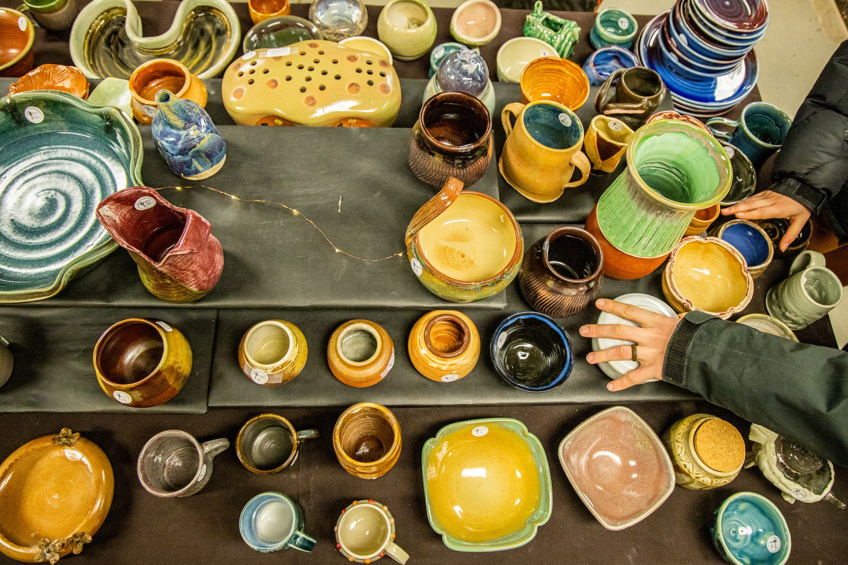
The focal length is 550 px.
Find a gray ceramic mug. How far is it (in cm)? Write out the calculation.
Location: (177, 463)
Opposite edges: (138, 475), (229, 445)
Apparent size = √((229 − 138)² + (475 − 445)²) = 96 px
Real size ≈ 12.1 cm
Distance from the camera = focal length × real size ÷ apparent size = 550 × 12.1 ÷ 96 = 69.3 cm
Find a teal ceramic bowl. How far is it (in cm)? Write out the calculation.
Location: (486, 484)
Opposite edges: (469, 421), (503, 548)
Apparent size = √((503 − 469)² + (548 − 421)²) = 131 px
Real size ≈ 17.3 cm
Distance from the camera = focal length × real size ÷ apparent size = 550 × 17.3 ÷ 131 = 72.6 cm
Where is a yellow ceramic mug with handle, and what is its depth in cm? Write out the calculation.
Location: (542, 150)
Opposite edges: (536, 101), (549, 202)
Apparent size = √((549 − 536)² + (202 − 101)²) = 102 px
Real size ≈ 13.8 cm
Distance from the camera = focal length × real size ÷ apparent size = 550 × 13.8 ÷ 102 = 74.4 cm
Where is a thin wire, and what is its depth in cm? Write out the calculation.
Location: (293, 212)
Opposite edges: (158, 188), (402, 256)
Apparent size = √((402 − 158)² + (256 − 188)²) = 253 px
Real size ≈ 33.1 cm
Distance from the camera = focal length × real size ÷ apparent size = 550 × 33.1 ÷ 253 = 72.0 cm
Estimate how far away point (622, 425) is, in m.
0.75
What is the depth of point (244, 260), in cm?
67.8
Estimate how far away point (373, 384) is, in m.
0.71
